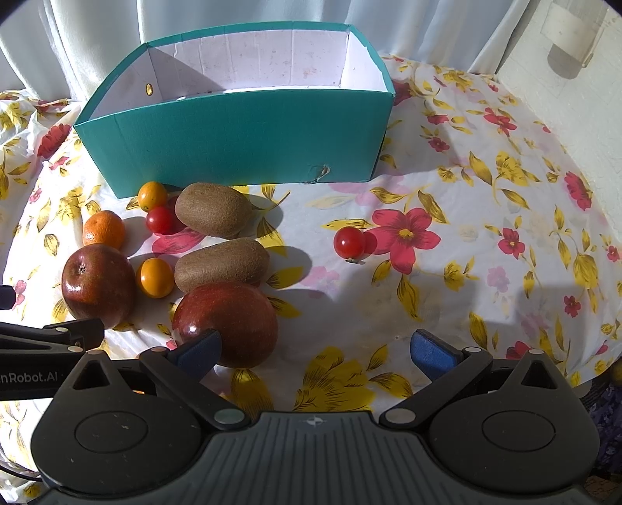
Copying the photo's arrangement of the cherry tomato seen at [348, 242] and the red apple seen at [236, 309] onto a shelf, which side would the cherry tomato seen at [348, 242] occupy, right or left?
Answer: right
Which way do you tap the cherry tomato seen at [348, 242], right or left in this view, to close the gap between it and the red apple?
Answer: left
